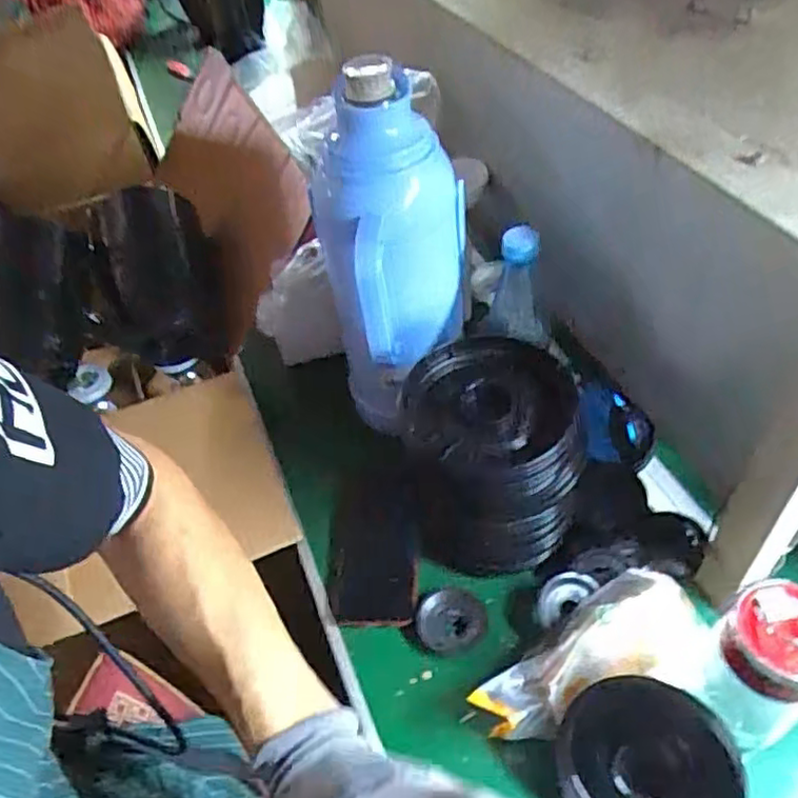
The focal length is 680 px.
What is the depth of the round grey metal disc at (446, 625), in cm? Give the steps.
Edge pixels: (413, 621), (487, 621)
True size ≈ 6.4 cm
Apparent size = 487 − 413 = 74 px
Distance = focal length × true size ÷ apparent size = 680 × 6.4 ÷ 74 = 58.8 cm
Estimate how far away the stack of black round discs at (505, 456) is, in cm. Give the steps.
Edge pixels: (493, 335), (493, 575)
True size ≈ 20.9 cm
Apparent size = 575 − 335 = 240 px
Distance = focal length × true size ÷ apparent size = 680 × 20.9 ÷ 240 = 59.2 cm
